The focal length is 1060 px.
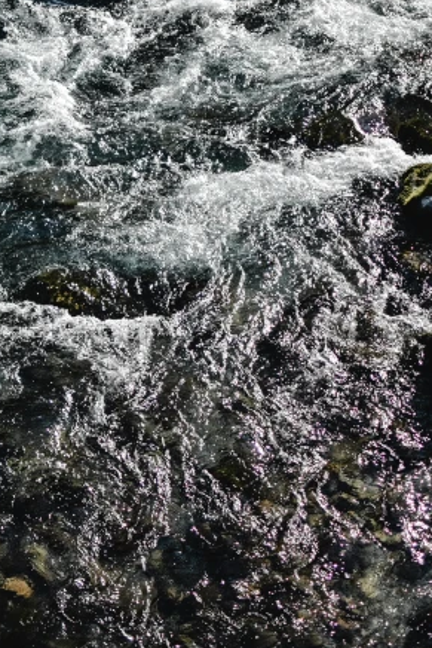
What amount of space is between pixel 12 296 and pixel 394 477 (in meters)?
2.90

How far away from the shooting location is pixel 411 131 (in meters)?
8.78

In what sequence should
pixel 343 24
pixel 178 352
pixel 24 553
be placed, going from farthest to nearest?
pixel 343 24
pixel 178 352
pixel 24 553

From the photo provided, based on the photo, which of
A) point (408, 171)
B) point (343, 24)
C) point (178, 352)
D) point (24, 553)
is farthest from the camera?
point (343, 24)

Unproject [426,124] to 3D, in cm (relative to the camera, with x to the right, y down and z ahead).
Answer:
(176, -167, 883)

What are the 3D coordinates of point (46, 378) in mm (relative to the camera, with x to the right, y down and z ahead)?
(-1097, 350, 6841)

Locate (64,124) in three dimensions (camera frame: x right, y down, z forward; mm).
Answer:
(-1285, -1695, 8844)

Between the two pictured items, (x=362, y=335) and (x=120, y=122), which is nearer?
(x=362, y=335)

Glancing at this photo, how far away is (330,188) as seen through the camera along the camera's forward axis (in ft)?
27.0

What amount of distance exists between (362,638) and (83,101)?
5327 mm

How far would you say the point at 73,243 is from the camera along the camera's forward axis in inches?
307

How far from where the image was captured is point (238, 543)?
19.6 feet

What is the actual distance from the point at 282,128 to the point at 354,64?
1149 mm

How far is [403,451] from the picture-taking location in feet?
21.2

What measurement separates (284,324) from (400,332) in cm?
77

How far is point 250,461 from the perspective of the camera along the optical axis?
6373 millimetres

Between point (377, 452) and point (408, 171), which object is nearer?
point (377, 452)

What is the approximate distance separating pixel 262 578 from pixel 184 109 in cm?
459

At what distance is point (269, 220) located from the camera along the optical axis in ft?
26.1

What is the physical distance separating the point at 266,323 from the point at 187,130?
2.39 m

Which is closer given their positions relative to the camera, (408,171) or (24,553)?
(24,553)

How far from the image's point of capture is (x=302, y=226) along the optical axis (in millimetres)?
7905

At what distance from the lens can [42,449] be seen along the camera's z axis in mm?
6464
